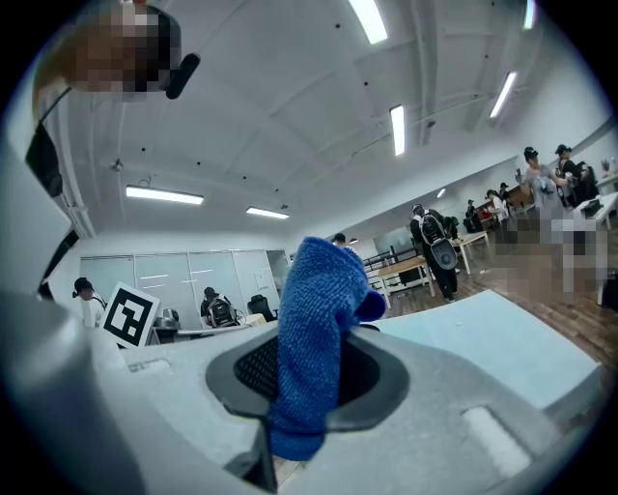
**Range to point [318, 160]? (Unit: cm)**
about 313.2 centimeters

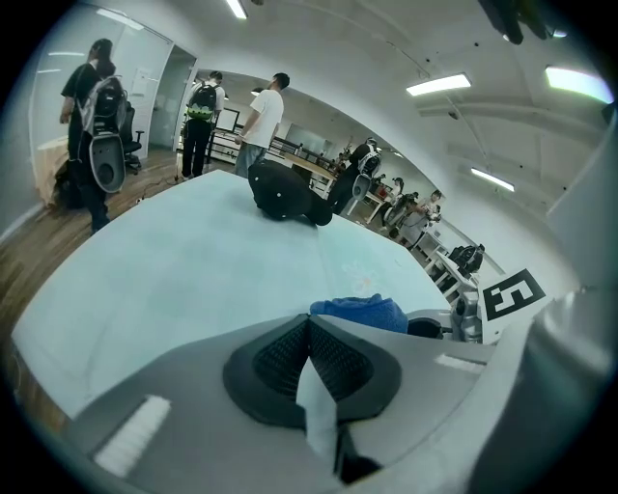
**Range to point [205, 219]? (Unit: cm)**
about 28.0 centimeters

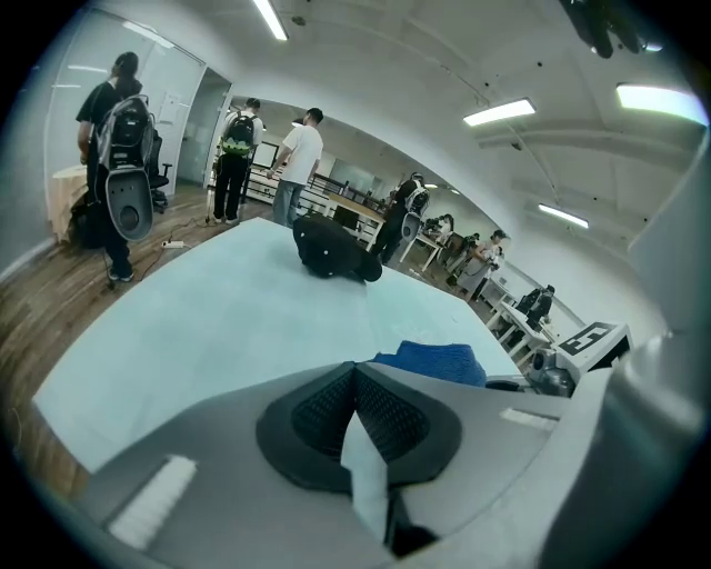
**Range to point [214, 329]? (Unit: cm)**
about 20.0 centimeters

